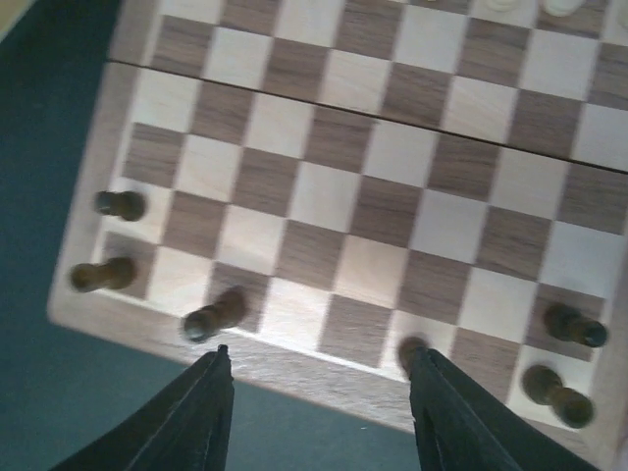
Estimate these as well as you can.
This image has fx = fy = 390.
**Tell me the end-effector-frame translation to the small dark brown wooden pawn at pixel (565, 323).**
10.5 cm to the right, then 3.2 cm down, then 6.0 cm forward

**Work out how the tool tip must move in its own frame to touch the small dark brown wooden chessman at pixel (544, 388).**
9.7 cm to the right, then 5.9 cm down, then 4.9 cm forward

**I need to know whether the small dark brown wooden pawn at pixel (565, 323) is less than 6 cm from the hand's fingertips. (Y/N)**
N

